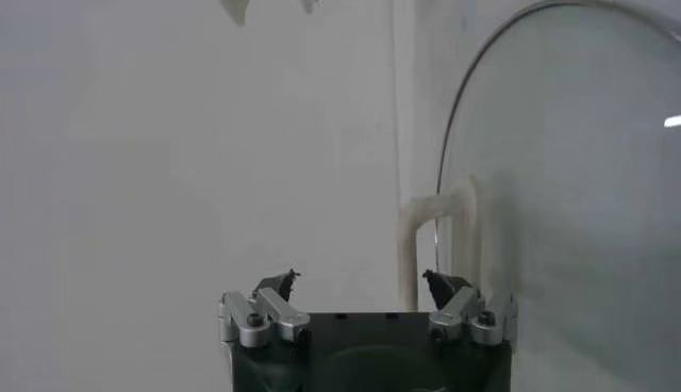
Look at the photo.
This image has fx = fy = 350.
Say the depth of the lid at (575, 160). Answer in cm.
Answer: 16.0 cm
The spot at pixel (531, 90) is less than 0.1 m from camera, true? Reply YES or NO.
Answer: NO
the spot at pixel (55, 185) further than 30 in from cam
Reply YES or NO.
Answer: NO
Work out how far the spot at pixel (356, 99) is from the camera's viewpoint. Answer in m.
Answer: 0.547 m
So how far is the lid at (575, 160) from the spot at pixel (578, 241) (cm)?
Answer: 3.7 cm
